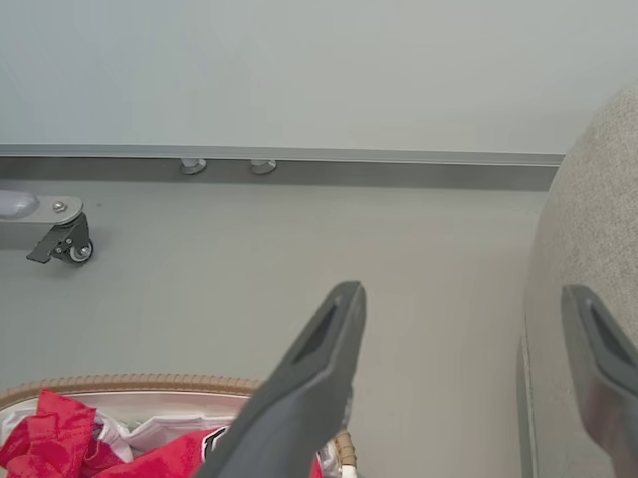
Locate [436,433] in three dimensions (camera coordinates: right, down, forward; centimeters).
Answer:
(11.0, 18.7, 45.5)

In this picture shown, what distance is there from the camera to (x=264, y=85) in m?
0.634

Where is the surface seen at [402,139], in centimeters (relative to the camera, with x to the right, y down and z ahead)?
(10.8, -13.1, 64.2)

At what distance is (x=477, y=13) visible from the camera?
50.6 centimetres

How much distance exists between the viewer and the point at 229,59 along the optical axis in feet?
2.031

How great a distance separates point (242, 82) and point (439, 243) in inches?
12.21

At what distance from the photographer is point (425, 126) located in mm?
620

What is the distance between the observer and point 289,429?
3.07 inches

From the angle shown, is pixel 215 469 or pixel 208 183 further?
pixel 208 183

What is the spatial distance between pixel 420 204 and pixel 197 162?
1.138ft

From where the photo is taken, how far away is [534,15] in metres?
0.491

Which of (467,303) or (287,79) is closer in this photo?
(467,303)

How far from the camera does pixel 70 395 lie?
40.6cm

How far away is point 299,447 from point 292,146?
631 mm

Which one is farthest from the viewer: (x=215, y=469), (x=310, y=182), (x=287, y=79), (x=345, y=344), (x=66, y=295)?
(x=310, y=182)

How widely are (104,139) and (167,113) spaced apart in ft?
0.364

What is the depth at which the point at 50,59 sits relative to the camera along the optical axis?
67.5 centimetres

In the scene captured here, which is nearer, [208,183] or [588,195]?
[588,195]

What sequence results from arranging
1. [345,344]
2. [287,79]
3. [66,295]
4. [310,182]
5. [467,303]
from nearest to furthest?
[345,344] → [467,303] → [287,79] → [66,295] → [310,182]

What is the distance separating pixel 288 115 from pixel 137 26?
0.613ft

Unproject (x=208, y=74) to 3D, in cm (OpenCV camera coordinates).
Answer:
(-12.7, -19.6, 64.0)

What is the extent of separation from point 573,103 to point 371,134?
10.09 inches

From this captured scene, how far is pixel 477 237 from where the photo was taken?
24.35 inches
